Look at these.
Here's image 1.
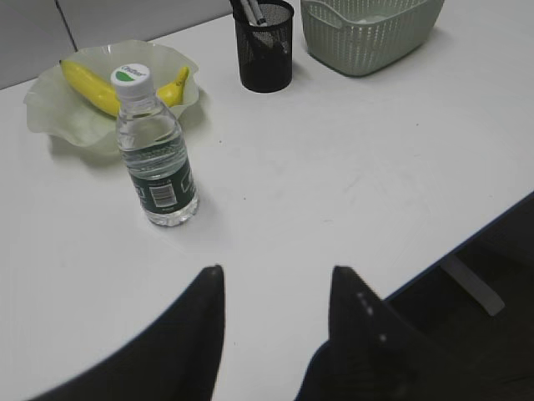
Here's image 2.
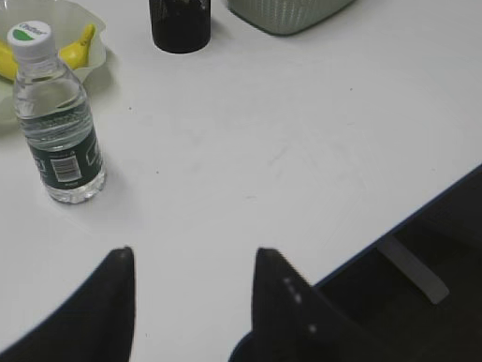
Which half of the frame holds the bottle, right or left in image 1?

left

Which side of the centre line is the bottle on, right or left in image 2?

left

